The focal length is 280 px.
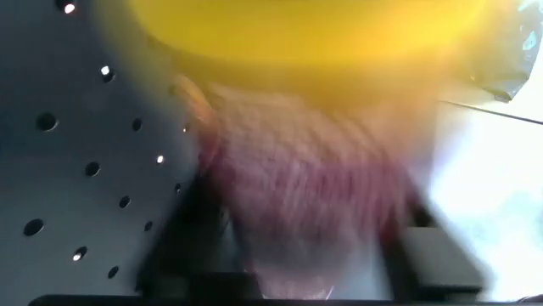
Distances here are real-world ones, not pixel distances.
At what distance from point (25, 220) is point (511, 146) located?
1.242ft

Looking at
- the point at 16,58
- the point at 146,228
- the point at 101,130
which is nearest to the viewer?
the point at 16,58

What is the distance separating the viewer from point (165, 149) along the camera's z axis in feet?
0.424

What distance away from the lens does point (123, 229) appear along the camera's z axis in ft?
0.396

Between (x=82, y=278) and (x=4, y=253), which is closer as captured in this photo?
(x=4, y=253)

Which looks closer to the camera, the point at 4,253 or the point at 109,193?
the point at 4,253

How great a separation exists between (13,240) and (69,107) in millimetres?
42

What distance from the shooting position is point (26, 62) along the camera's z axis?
70 mm

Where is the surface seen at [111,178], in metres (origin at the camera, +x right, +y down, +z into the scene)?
(-0.062, 0.009, 0.106)

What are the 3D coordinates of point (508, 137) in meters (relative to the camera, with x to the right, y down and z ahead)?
(0.249, -0.020, 0.287)

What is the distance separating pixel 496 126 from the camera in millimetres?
295

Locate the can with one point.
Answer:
(314, 170)

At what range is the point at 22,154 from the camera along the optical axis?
2.98 inches

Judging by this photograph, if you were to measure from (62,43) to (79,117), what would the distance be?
22 mm

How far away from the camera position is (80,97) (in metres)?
0.086

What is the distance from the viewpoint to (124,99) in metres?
0.101

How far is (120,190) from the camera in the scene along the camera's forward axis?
11.2 cm
